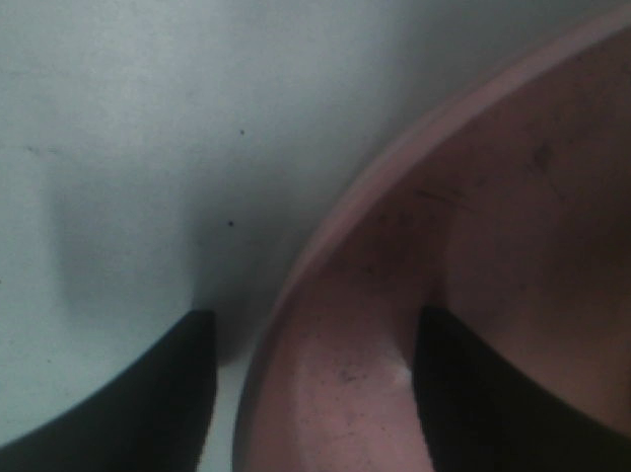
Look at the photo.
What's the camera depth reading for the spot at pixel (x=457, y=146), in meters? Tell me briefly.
Somewhere near 0.096m.

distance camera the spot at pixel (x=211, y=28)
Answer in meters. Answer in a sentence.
Its depth is about 0.094m.

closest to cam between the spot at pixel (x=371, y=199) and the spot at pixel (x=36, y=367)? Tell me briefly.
The spot at pixel (x=371, y=199), it seems.

